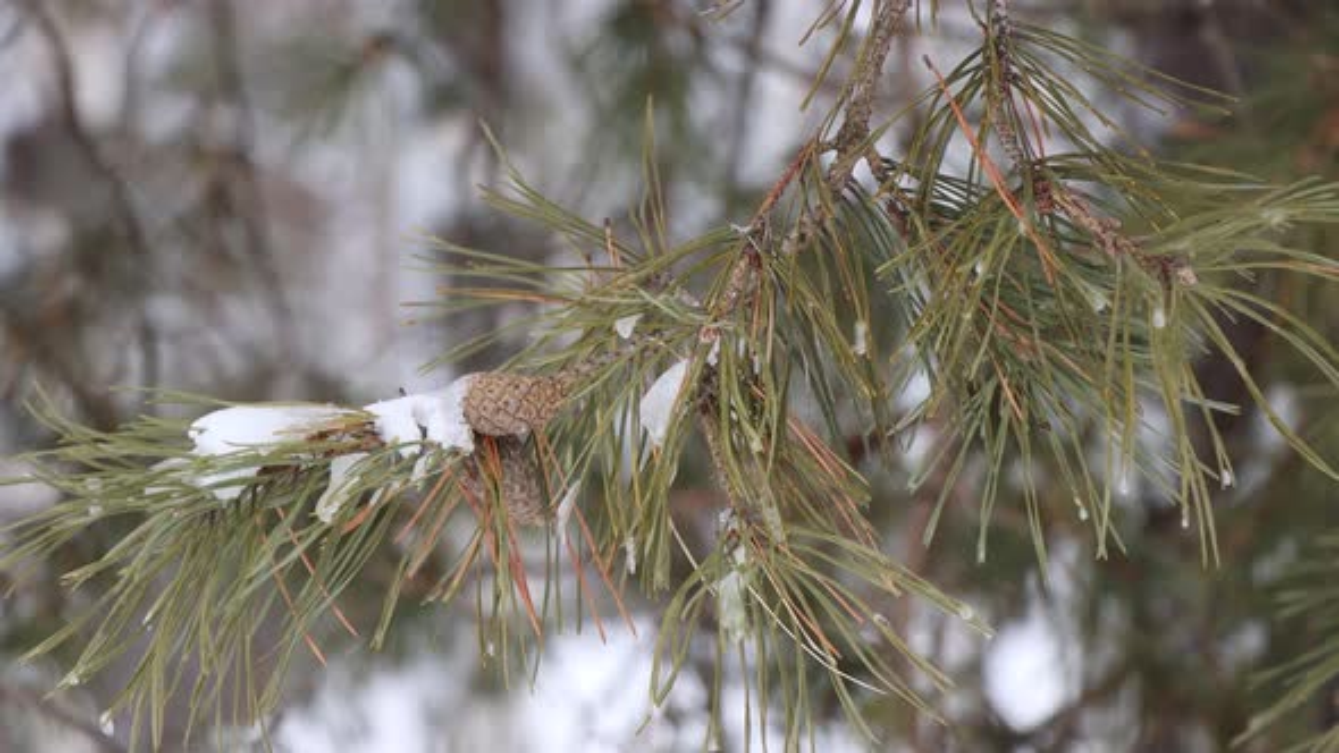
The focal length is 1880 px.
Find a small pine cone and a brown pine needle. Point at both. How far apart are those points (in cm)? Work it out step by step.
Small pine cone: pixel (514, 402), depth: about 66.4 cm
Brown pine needle: pixel (997, 178), depth: about 65.7 cm
Difference in the image plane: about 18.7 cm
Depth difference = 66.4 - 65.7 = 0.7 cm
Distance = sqrt(difference in the image plane^2 + depth difference^2) = sqrt(18.7^2 + 0.7^2) = 18.7 cm
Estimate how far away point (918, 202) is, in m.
0.705
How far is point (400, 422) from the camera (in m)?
0.663
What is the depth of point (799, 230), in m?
0.707
